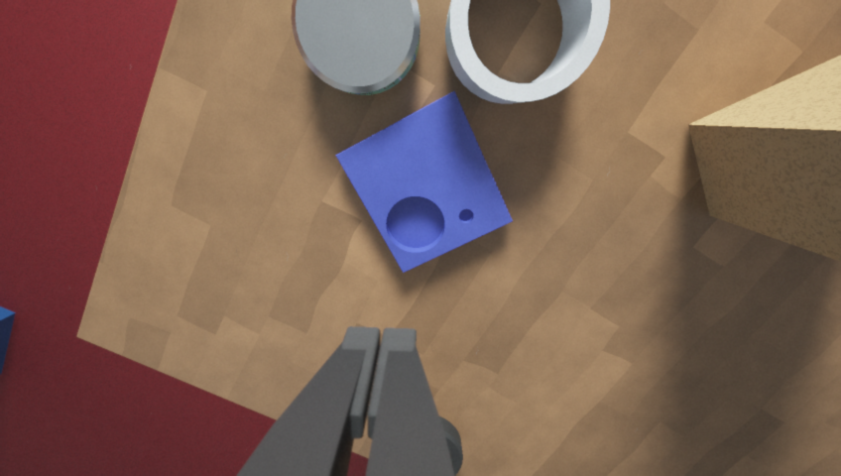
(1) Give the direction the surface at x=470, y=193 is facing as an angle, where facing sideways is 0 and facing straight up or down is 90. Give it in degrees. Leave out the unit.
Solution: 90
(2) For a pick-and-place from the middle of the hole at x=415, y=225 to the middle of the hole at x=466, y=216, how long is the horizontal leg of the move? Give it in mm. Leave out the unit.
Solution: 42
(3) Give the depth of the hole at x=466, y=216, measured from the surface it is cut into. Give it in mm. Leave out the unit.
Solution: 6
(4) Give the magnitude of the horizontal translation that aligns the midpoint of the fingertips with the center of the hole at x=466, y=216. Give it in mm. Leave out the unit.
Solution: 51
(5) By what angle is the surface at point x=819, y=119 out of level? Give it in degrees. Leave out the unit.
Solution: 90
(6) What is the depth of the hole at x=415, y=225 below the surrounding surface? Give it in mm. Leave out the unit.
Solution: 11
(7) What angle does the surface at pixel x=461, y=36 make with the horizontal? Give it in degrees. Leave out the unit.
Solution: 0
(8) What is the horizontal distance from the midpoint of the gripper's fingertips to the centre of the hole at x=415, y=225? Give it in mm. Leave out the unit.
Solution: 28
